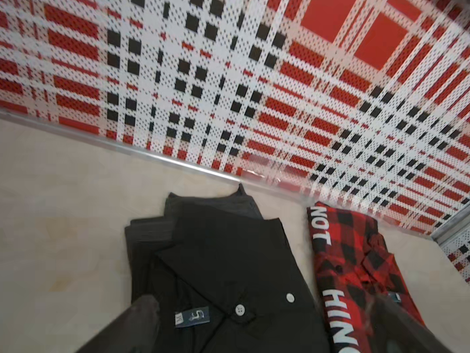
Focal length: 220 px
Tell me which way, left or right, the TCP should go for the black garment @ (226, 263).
Left for the black garment @ (226, 263).

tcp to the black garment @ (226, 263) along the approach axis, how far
About 17.5 centimeters.

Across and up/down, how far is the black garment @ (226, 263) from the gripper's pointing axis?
Move 5.0 centimeters to the left and 15.8 centimeters down.

